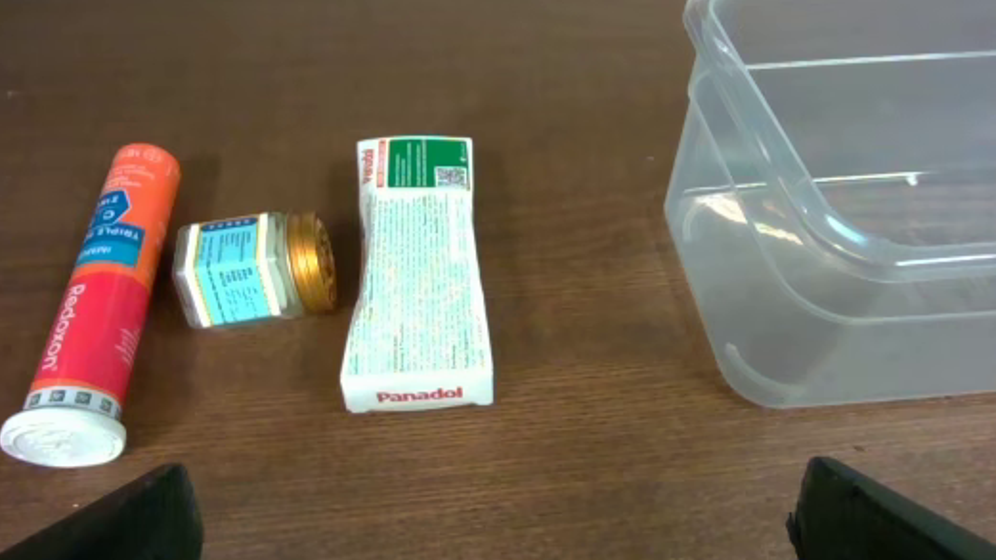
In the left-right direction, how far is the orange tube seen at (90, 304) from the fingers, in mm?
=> 145 mm to the left, more or less.
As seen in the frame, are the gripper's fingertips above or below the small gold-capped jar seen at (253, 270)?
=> The gripper's fingertips appear below the small gold-capped jar seen at (253, 270) in the frame.
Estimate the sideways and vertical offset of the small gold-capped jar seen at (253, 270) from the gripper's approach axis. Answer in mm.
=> It's 88 mm to the left and 23 mm down in the gripper's frame.
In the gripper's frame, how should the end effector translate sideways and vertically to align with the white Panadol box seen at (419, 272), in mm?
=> To center the white Panadol box seen at (419, 272) on the tool axis, the gripper moves 31 mm to the left and 27 mm down.
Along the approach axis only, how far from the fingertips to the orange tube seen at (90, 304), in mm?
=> 120 mm forward.
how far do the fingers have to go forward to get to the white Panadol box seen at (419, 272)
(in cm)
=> I'd say 13.6 cm.
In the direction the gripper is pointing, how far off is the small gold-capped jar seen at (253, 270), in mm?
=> Approx. 128 mm.
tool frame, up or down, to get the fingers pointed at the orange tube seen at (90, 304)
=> To aim directly at the orange tube seen at (90, 304), the end effector must shift, in its own frame, down.
